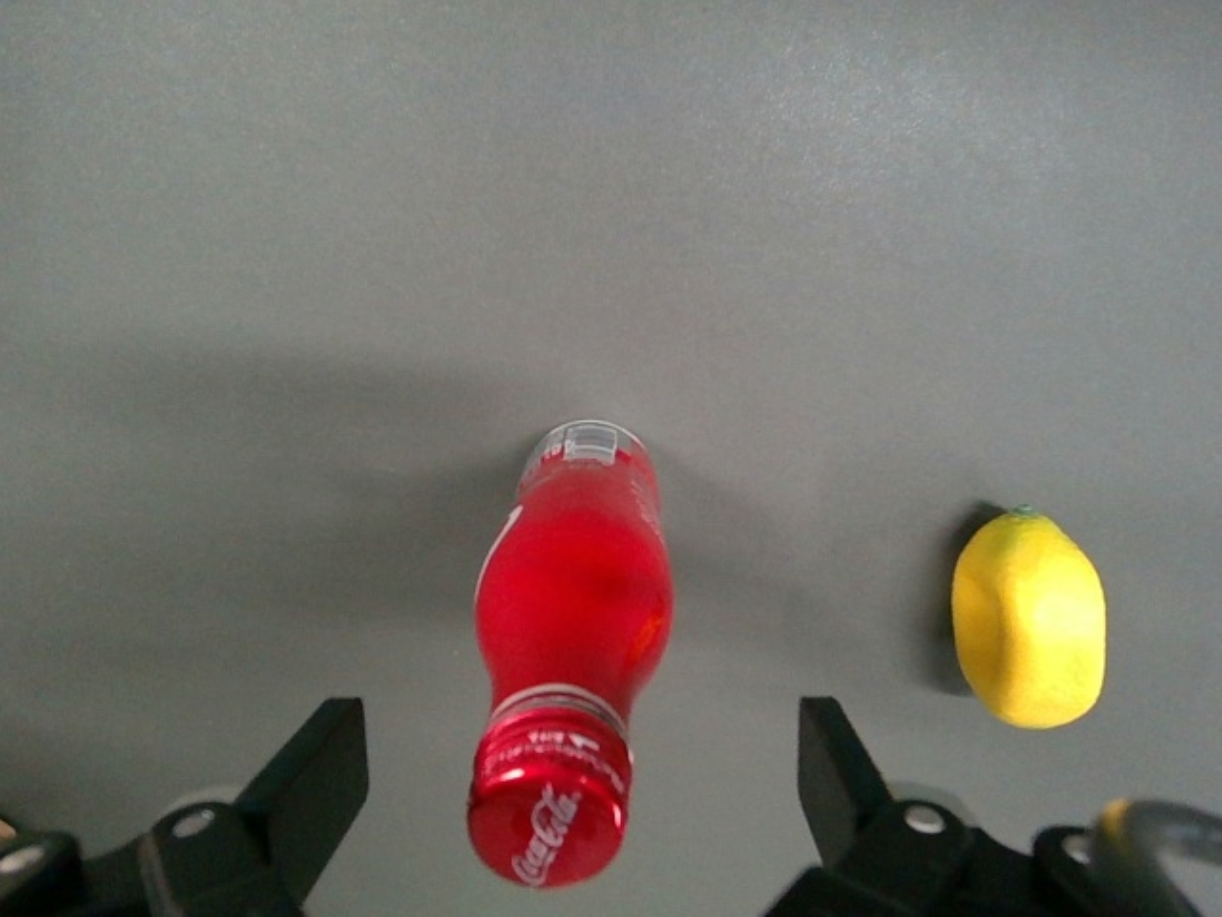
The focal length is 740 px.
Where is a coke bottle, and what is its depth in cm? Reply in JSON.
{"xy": [569, 642], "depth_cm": 14.4}
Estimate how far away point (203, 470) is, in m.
0.290
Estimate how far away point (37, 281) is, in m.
0.269
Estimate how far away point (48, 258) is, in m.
0.267
